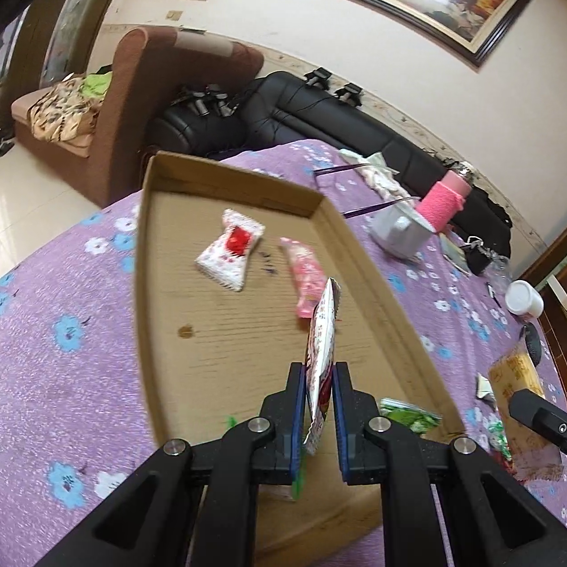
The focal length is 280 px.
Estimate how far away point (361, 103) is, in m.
1.321
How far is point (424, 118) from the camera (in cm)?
132.6
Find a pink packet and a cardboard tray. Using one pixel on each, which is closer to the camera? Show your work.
Pink packet: at (309, 278), depth ≈ 22.0 cm
Cardboard tray: at (217, 349), depth ≈ 16.4 cm
Compare the depths: 16.4 < 22.0
Closer: cardboard tray
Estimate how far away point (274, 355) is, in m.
0.184
